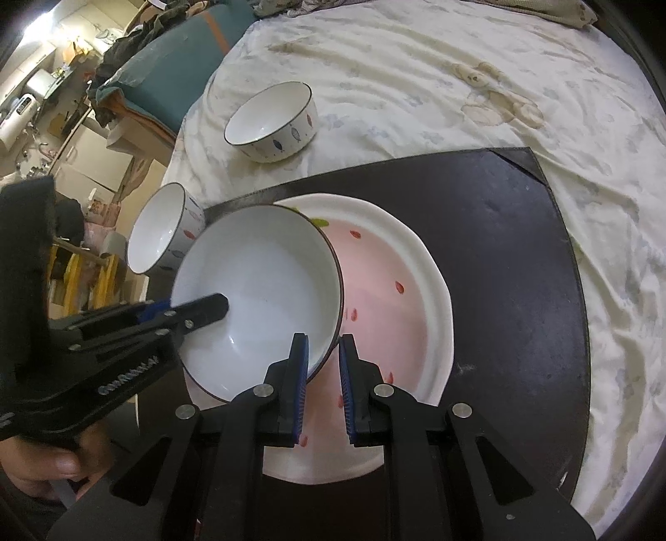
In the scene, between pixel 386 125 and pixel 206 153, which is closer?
pixel 386 125

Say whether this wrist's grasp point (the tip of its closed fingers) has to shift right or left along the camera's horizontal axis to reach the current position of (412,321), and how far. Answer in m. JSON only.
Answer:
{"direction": "right", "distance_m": 0.053}

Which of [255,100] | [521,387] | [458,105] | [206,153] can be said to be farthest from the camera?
[206,153]

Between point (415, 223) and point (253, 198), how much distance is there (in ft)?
0.586

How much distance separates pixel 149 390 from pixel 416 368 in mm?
321

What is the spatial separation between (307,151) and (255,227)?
0.164 meters

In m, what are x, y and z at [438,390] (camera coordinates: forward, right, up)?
(0.121, 0.064, -0.063)

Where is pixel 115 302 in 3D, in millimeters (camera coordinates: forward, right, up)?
(1208, -1287, -159)

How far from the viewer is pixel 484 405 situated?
0.136m

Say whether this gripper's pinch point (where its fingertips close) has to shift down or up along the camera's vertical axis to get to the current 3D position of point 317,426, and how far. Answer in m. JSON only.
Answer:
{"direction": "down", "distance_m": 0.064}

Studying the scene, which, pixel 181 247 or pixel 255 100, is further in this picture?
pixel 255 100

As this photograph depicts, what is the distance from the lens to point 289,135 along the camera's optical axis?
0.234m

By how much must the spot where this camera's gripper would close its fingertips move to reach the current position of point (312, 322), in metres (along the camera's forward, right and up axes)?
(0.024, -0.007, 0.009)

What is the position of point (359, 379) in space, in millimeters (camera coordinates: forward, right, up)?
(85, 13, -36)

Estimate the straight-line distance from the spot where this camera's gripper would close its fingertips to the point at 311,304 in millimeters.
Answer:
33

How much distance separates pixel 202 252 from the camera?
6.00 inches

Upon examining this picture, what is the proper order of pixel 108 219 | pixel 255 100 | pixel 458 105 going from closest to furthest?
pixel 458 105 → pixel 255 100 → pixel 108 219

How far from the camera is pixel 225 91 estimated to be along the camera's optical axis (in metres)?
0.387

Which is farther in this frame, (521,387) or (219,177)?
(219,177)

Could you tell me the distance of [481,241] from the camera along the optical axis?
0.171 metres

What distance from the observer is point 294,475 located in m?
0.124

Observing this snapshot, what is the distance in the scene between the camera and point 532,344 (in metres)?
0.134

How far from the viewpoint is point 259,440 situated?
6.1cm

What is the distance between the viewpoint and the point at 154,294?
0.295m

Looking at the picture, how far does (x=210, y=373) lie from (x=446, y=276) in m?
0.177

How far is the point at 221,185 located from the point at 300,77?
22.8 cm

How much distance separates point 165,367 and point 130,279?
5.043ft
